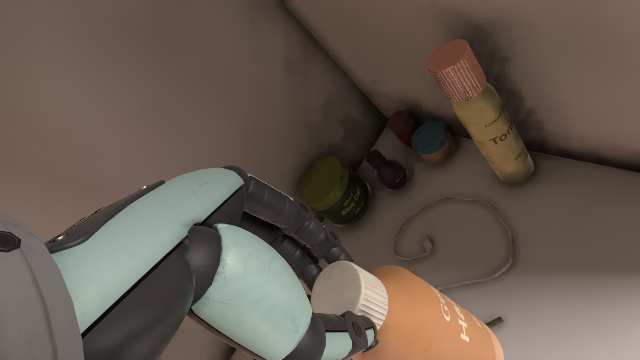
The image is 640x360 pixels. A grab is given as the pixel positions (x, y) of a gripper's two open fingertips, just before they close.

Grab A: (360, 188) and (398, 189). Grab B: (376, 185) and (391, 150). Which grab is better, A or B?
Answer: B

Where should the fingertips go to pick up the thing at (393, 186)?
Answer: [[373, 180], [396, 156]]

